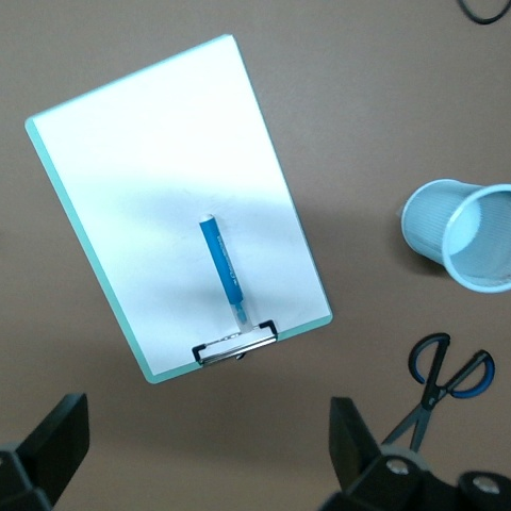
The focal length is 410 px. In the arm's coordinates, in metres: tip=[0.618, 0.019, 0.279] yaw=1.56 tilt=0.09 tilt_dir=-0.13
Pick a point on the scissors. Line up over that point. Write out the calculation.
Scissors: at (442, 391)
Where the gripper would land: (229, 263)
Offset right in the image: about 0.241 m
Offset up in the image: about -0.154 m
Image right, in the arm's axes = (cos(yaw), sin(yaw)) = (cos(1.56), sin(1.56)) = (0.011, 1.000)
Image up, in the arm's axes = (-sin(yaw), cos(yaw)) = (-1.000, 0.011)
Move = offset right * image right + offset up * image up = 0.241 * (0.011, 1.000) + (-0.154) * (-1.000, 0.011) = (0.157, 0.239) m
Target = tip + move = (0.618, 0.019) + (0.157, 0.239) = (0.775, 0.258) m
Length of the move = sqrt(0.157^2 + 0.239^2) = 0.286 m
Lined up to begin with (within 0.02 m)? 0.286 >= 0.02, so no
